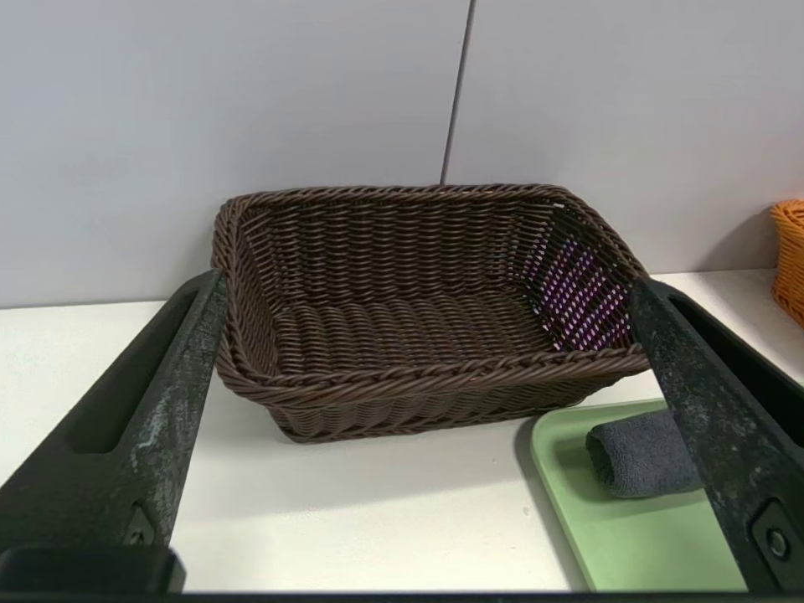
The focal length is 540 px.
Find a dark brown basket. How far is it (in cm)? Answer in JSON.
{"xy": [429, 298], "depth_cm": 48.3}
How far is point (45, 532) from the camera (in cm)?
6.2
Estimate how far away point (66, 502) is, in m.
0.065
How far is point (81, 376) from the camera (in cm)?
40.3
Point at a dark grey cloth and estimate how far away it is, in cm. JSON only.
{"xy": [644, 467], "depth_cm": 32.9}
